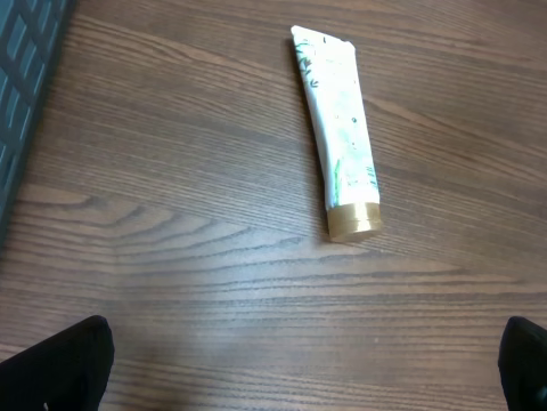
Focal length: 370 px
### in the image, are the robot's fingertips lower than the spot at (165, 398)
no

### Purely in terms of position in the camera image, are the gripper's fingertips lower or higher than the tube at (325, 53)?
lower

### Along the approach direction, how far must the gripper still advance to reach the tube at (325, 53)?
315 mm

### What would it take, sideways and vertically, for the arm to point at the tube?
24 mm to the right; 48 mm up

